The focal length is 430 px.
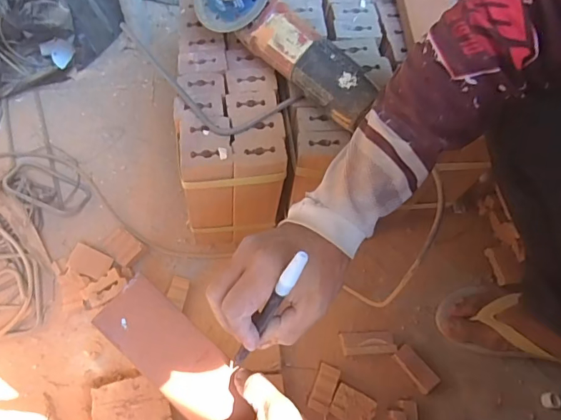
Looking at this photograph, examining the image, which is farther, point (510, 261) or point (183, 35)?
point (510, 261)

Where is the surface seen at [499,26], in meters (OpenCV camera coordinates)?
(0.152, -0.130, 0.329)

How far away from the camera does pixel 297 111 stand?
0.54 metres

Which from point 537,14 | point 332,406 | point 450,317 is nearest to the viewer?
point 537,14

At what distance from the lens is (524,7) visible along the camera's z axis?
329mm

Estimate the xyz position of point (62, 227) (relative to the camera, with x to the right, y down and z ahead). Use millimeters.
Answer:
(-368, 30, 673)

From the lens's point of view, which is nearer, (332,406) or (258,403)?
(258,403)

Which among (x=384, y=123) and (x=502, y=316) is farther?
(x=502, y=316)

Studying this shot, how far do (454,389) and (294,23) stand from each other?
54.4cm

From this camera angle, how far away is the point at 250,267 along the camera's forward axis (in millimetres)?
302

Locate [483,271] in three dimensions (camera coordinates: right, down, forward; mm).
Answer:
(309, 96, 706)

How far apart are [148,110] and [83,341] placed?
0.45 m

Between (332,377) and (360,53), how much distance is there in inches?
17.51

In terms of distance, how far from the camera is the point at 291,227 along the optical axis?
337mm

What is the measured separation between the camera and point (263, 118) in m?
0.53

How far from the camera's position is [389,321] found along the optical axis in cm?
65.8

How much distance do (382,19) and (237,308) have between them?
20.06 inches

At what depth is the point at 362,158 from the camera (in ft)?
1.15

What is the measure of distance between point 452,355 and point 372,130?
44.8 cm

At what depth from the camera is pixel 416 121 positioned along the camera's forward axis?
0.34 meters

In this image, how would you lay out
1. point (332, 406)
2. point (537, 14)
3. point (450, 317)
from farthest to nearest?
point (450, 317)
point (332, 406)
point (537, 14)

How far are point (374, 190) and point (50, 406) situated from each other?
0.53 meters

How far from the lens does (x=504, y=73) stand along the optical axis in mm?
334
